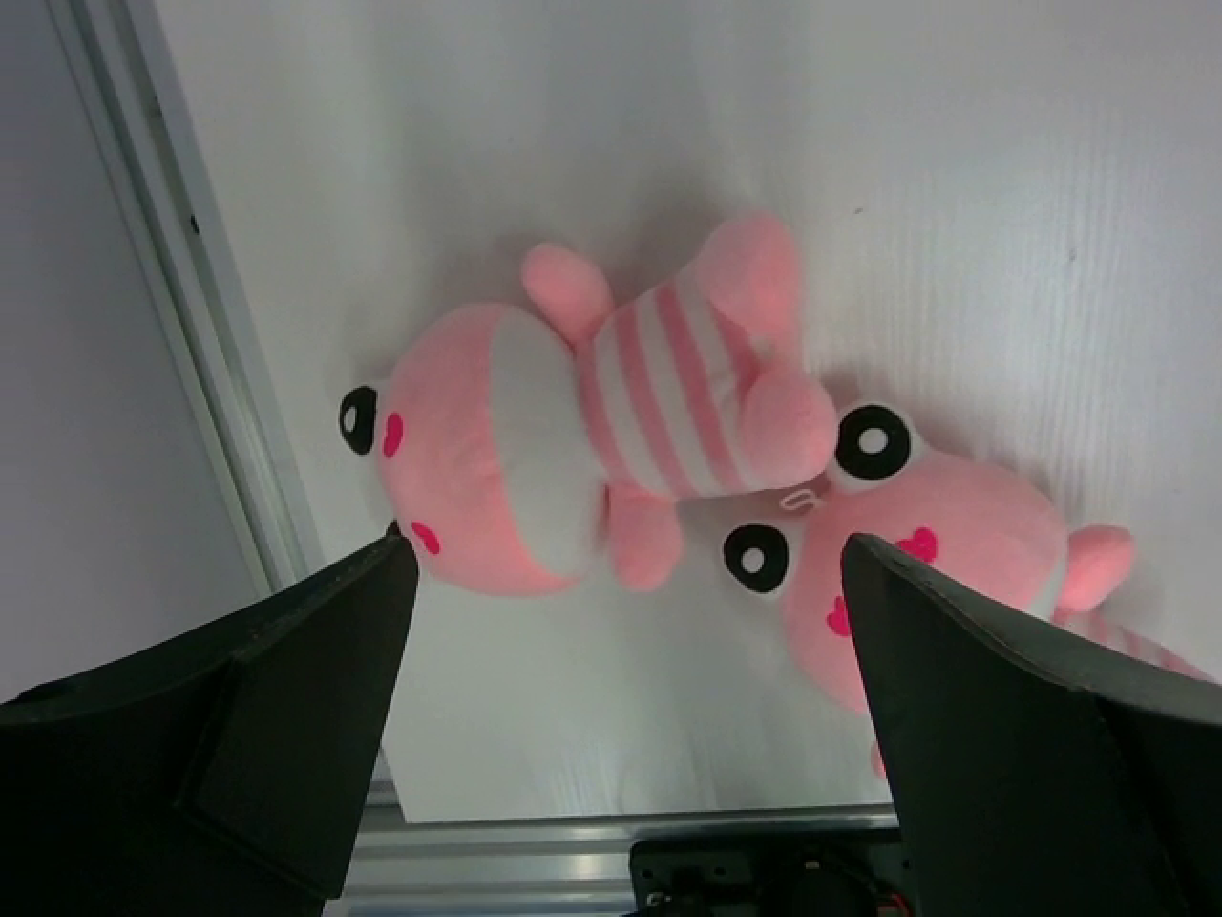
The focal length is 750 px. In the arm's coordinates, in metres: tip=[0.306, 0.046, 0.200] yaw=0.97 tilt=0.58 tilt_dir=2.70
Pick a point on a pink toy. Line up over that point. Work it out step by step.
Pink toy: pixel (537, 440)
Where the gripper would land: (665, 412)
Gap right in the picture: about -0.044 m
Gap up in the picture: about -0.008 m
Picture right, in the arm's axes = (cos(yaw), sin(yaw)) = (cos(0.97), sin(0.97)) = (0.565, 0.825)
Picture up, in the arm's axes = (-sin(yaw), cos(yaw)) = (-0.825, 0.565)
Move = gap right * picture right + gap up * picture up = -0.044 * (0.565, 0.825) + (-0.008) * (-0.825, 0.565) = (-0.018, -0.041) m
Target = tip + move = (0.306, 0.046) + (-0.018, -0.041) = (0.288, 0.005) m
Length of the move = sqrt((-0.018)^2 + (-0.041)^2) = 0.045 m
Lined up before the move (within 0.02 m)? 0.045 >= 0.02, so no
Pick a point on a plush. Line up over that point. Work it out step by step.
Plush: pixel (961, 514)
Where the gripper would land: (665, 412)
Gap right in the picture: about 0.108 m
Gap up in the picture: about -0.037 m
Picture right, in the arm's axes = (cos(yaw), sin(yaw)) = (cos(0.97), sin(0.97)) = (0.565, 0.825)
Picture up, in the arm's axes = (-sin(yaw), cos(yaw)) = (-0.825, 0.565)
Move = gap right * picture right + gap up * picture up = 0.108 * (0.565, 0.825) + (-0.037) * (-0.825, 0.565) = (0.092, 0.068) m
Target = tip + move = (0.306, 0.046) + (0.092, 0.068) = (0.398, 0.114) m
Length of the move = sqrt(0.092^2 + 0.068^2) = 0.114 m
Lined up before the move (within 0.02 m)? 0.114 >= 0.02, so no
